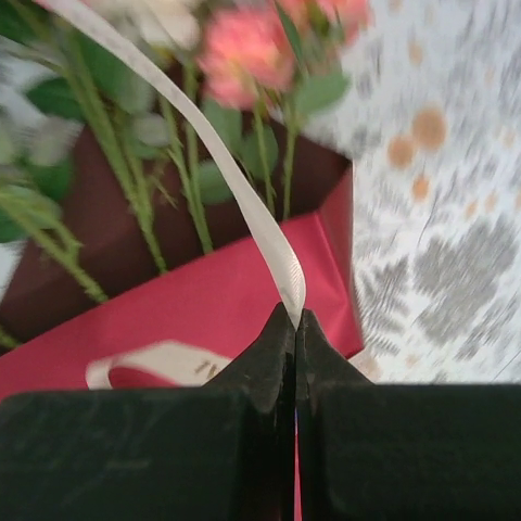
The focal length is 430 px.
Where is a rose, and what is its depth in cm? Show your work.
Location: (246, 56)
Opposite edges: (202, 69), (285, 42)
Apparent size = sqrt((285 - 202)^2 + (69 - 42)^2) = 87 px
Actual size: about 5.5 cm
Distance = focal length * actual size / apparent size = 430 * 5.5 / 87 = 27.2 cm
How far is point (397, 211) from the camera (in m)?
0.38
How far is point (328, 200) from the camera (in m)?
0.28
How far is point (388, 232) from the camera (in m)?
0.38
